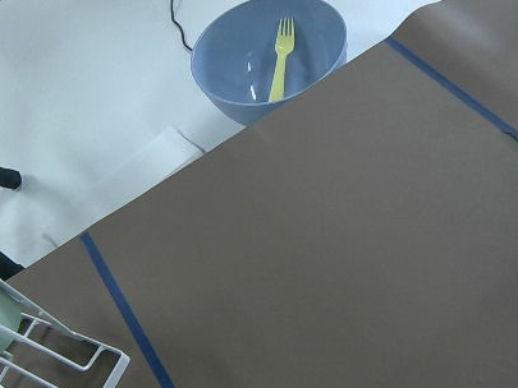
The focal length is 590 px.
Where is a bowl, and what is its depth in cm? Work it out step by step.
Location: (234, 51)
Endpoints: (203, 90), (332, 8)
Span in the image = √((332 - 203)² + (90 - 8)²) = 153 px
True span ≈ 19.5 cm
Depth = focal length × true span / span in the image = 590 × 19.5 / 153 = 75.2 cm
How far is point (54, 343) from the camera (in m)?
0.542
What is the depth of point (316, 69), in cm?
77.8
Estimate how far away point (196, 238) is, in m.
0.585
